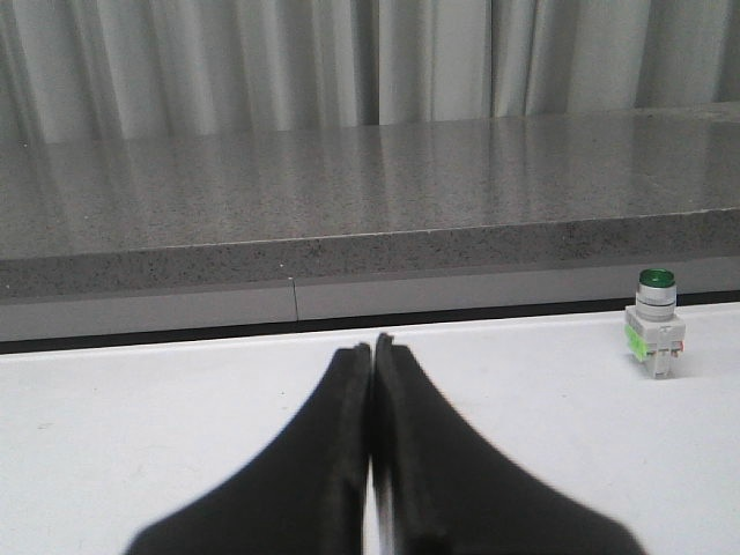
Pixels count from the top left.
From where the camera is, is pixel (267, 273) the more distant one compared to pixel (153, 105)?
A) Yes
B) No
B)
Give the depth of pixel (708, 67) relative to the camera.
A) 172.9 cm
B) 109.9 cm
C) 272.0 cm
B)
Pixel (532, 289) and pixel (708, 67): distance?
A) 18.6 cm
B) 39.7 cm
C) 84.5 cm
C)
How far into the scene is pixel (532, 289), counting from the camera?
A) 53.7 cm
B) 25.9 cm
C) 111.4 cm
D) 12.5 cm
A)
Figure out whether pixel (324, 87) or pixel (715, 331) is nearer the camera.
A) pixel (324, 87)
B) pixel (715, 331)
B)
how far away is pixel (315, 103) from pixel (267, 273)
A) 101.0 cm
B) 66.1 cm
B)
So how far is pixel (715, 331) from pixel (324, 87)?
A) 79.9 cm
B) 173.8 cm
A)
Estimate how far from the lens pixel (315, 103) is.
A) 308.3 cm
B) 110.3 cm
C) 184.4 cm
B)
